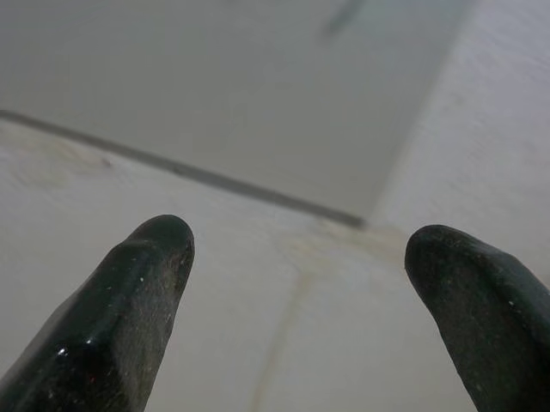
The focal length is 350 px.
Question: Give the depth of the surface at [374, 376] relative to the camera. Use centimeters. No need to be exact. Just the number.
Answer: 35

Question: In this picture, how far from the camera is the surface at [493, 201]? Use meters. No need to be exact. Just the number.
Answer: 0.26

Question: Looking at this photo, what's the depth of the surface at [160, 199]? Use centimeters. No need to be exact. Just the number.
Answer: 27

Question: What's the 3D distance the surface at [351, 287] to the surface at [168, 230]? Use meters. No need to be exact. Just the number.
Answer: 0.24

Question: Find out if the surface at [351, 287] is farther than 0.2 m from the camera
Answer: Yes

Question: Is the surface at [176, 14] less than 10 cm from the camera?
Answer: No

